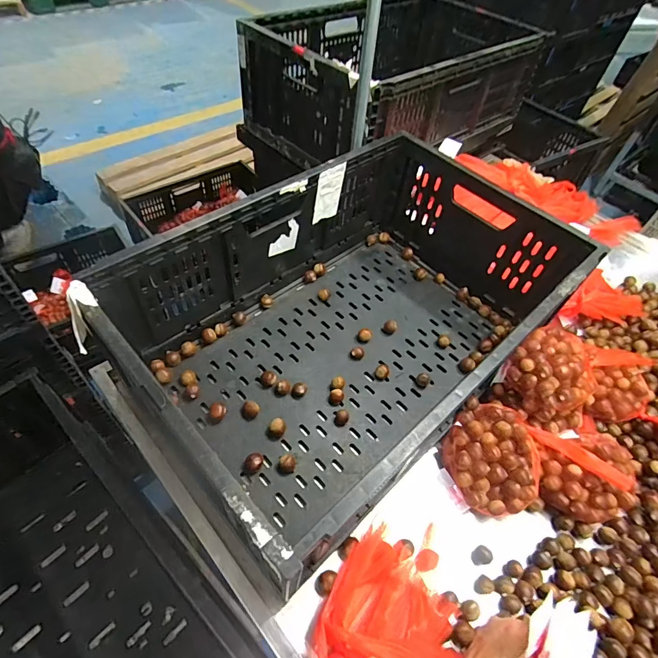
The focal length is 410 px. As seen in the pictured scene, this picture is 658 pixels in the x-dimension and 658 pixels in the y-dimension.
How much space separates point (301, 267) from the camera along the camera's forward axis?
2.517 feet

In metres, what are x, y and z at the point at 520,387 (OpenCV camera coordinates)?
(0.273, 0.084, 0.578)

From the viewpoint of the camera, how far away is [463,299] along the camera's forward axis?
30.62 inches

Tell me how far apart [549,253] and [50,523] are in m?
0.955

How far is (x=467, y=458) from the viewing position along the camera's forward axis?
0.536 metres

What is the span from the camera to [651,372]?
2.179 feet

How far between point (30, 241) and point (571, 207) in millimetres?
1916

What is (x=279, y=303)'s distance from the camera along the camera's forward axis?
73.2 cm

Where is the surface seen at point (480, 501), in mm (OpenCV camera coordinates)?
(198, 226, 531)

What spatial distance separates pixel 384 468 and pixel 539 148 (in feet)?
5.750

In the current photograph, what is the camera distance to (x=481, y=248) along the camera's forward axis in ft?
2.349

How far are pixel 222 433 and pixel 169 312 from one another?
0.190 meters

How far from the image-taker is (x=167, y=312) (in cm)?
58.4

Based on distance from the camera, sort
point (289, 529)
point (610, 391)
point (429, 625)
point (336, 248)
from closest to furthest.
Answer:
point (429, 625)
point (289, 529)
point (610, 391)
point (336, 248)

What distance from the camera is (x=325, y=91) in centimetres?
76.1

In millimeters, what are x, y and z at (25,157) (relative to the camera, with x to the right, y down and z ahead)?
(-1151, -650, 1548)

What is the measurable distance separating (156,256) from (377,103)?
45.2 cm

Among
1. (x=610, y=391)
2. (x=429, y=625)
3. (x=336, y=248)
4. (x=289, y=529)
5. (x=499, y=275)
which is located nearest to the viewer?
(x=429, y=625)

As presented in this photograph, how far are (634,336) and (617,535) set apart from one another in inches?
14.44

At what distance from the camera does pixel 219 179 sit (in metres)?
1.918

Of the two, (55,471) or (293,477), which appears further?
(55,471)

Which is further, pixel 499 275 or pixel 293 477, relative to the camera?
pixel 499 275

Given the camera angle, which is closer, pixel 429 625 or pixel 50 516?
pixel 429 625
